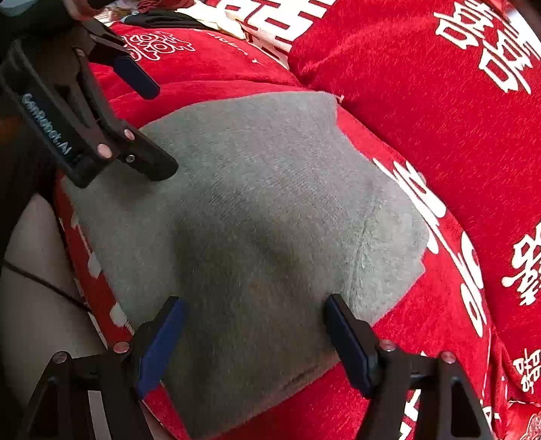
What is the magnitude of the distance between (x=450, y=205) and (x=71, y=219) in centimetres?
58.4

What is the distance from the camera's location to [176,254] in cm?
11.7

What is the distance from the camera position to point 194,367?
0.302ft

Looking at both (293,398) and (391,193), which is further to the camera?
(391,193)

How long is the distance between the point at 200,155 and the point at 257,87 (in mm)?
274

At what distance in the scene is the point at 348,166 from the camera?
0.617 ft

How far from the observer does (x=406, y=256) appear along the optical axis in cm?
15.2

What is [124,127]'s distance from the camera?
9.1 centimetres

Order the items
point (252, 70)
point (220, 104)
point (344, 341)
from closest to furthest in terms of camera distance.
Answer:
point (344, 341) → point (220, 104) → point (252, 70)

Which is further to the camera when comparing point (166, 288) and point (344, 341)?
point (166, 288)

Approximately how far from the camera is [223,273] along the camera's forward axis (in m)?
0.112

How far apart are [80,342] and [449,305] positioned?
0.402m

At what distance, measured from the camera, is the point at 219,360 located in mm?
93

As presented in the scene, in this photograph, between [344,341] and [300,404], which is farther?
[300,404]

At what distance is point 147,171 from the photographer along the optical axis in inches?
4.61

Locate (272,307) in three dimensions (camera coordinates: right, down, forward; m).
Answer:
(0.001, 0.041, 0.106)

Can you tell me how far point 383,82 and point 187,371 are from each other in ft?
1.708

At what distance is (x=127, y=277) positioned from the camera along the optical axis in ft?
0.363

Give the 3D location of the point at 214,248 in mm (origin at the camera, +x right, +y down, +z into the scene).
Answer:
(-29, 14, 117)

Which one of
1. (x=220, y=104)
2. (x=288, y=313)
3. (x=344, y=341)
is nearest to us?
(x=344, y=341)

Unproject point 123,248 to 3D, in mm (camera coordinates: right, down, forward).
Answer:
(-84, 15, 115)

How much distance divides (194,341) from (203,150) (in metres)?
0.109

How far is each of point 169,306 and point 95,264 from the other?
117 millimetres
